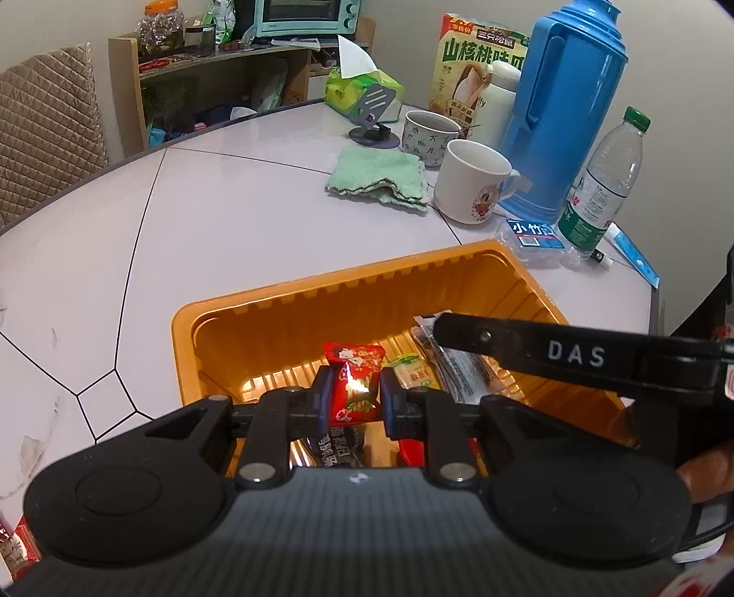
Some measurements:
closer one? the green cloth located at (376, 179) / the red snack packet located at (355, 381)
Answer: red snack packet
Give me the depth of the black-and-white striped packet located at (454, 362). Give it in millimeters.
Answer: 249
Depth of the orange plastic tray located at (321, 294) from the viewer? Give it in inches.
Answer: 9.0
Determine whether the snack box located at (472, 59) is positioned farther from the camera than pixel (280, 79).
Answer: Nope
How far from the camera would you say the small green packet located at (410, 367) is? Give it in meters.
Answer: 0.257
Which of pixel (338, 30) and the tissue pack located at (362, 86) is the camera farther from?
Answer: pixel (338, 30)
